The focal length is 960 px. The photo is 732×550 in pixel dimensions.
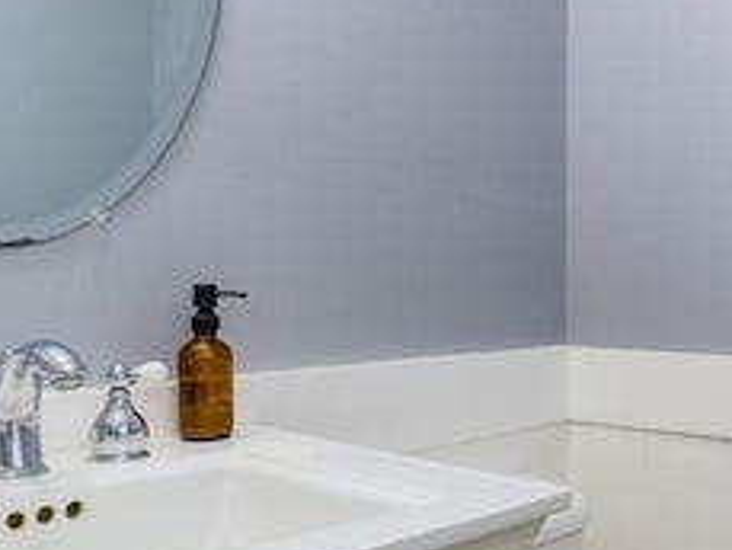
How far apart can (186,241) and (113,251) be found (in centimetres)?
9

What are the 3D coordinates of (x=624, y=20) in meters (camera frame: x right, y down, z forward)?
(0.43, -0.42, 1.55)

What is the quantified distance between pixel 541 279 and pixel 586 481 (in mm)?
353

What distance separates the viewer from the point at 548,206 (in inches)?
63.0

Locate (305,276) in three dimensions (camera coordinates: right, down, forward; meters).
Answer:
(-0.07, 0.00, 1.29)

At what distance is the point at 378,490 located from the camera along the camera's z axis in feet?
2.95

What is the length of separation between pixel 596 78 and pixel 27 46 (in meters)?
0.86

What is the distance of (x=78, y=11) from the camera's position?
3.81ft

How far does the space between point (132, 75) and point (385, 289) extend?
41 centimetres

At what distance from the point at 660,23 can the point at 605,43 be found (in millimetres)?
107

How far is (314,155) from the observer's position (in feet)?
4.29

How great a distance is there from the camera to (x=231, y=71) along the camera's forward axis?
4.07ft

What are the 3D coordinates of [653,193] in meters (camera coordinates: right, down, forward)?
(0.46, -0.13, 1.50)

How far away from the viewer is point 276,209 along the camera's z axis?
1.27 metres

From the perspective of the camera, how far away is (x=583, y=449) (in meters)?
1.59

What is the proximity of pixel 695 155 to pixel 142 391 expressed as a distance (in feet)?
2.84

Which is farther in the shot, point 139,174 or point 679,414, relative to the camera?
point 679,414

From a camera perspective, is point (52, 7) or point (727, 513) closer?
point (52, 7)

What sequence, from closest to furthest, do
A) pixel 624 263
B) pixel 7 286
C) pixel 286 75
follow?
pixel 7 286
pixel 286 75
pixel 624 263

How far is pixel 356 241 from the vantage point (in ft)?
4.41

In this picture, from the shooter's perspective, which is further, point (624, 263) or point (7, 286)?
point (624, 263)

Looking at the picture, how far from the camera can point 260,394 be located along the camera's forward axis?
1.22 metres

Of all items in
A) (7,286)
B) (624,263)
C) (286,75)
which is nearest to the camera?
(7,286)
